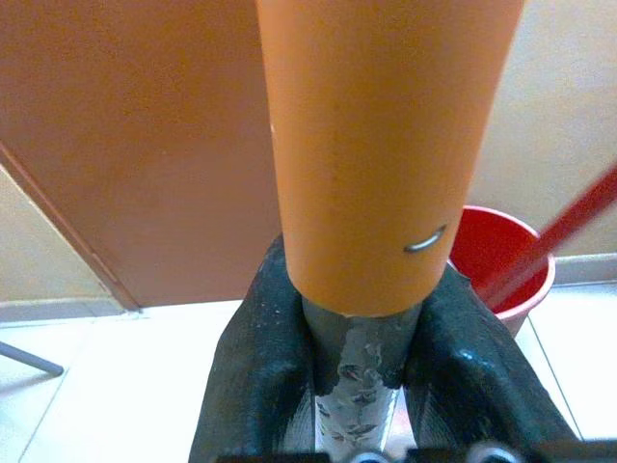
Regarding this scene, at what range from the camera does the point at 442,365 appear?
0.061m

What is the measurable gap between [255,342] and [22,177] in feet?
3.056

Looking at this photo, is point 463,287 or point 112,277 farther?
point 112,277

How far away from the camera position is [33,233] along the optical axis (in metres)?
0.880

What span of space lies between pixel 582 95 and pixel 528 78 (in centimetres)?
9.4

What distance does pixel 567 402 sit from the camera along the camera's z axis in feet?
2.437

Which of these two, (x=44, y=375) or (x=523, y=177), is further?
(x=44, y=375)

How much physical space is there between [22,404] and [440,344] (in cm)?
116.9

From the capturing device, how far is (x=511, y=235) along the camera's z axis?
695mm

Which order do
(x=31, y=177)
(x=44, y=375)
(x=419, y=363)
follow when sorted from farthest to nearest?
(x=44, y=375) → (x=31, y=177) → (x=419, y=363)

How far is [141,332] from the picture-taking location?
1.008m

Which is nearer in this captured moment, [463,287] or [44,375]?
[463,287]

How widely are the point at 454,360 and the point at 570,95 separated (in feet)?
2.288

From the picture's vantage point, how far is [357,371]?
0.070 m

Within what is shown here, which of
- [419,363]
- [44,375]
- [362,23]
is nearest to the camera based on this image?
[362,23]

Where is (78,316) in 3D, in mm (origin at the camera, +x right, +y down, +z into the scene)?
(-649, 238, 1072)

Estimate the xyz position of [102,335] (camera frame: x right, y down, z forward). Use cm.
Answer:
(-55.3, 27.4, 101.7)

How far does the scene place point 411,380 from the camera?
0.234ft

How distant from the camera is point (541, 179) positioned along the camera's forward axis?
716mm

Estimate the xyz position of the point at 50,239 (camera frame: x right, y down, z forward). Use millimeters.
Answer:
(-605, 21, 891)

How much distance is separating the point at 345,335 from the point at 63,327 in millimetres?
1232

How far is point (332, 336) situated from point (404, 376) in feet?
0.070

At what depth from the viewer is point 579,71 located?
0.577 m
